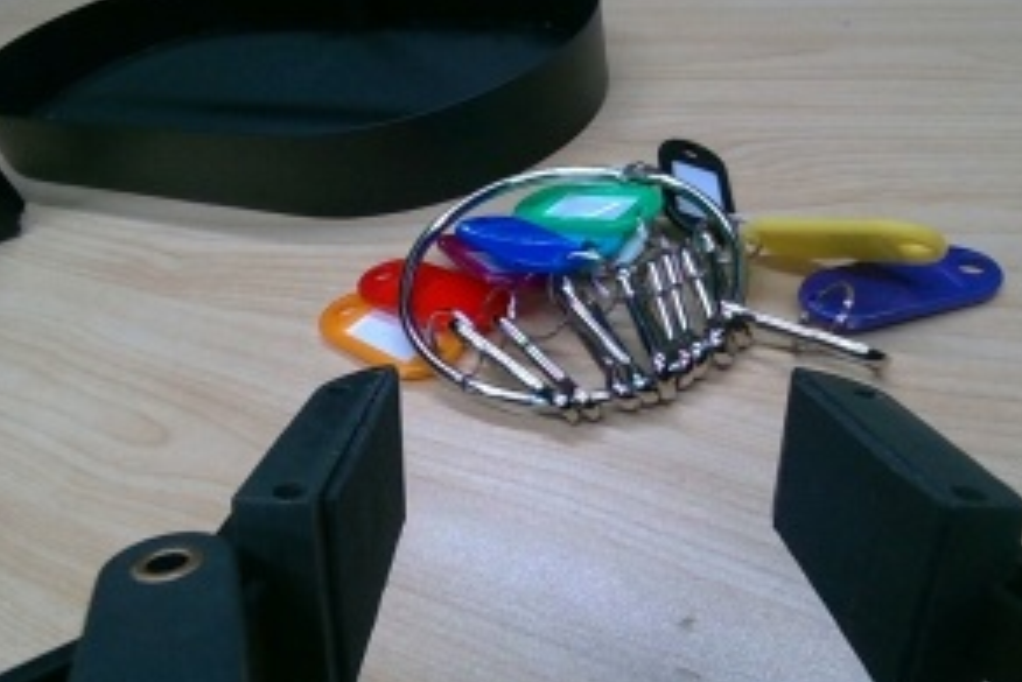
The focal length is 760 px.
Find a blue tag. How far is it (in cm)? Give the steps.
Location: (859, 299)
Edges: (804, 308), (1000, 269)
Span in the image = √((1000 − 804)² + (308 − 269)²) = 200 px
True span ≈ 4.7 cm
Distance from the camera = focal length × true span / span in the image = 760 × 4.7 / 200 = 17.9 cm
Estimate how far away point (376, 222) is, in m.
0.246
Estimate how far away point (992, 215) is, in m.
0.197
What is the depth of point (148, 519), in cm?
17.2
